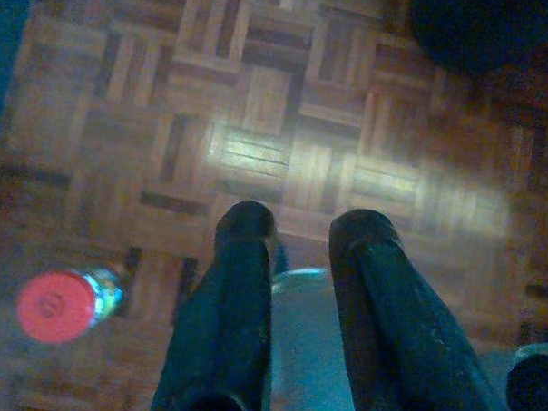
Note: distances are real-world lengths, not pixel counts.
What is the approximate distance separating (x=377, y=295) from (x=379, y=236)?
0.061 ft

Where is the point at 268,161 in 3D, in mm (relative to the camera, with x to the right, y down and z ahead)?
(-11, -79, 652)

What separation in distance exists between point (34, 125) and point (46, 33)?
0.160 metres

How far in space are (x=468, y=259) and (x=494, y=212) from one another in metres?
0.104

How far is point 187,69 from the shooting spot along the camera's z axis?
25.12 inches

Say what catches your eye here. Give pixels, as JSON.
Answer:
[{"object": "red cap", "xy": [61, 303]}]

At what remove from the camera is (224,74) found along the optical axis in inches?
25.31

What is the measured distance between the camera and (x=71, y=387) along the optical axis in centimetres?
58.9

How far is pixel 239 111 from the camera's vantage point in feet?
2.107

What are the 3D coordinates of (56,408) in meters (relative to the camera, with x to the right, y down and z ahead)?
(-0.351, 0.328, 0.589)

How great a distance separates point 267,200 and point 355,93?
0.253m

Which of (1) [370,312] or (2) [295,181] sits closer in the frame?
(1) [370,312]

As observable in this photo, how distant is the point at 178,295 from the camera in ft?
2.040

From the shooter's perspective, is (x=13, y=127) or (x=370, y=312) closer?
(x=370, y=312)

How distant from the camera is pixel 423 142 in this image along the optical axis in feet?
2.227

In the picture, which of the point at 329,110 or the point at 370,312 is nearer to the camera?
the point at 370,312

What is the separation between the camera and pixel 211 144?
63.8 centimetres

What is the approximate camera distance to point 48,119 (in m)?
0.609
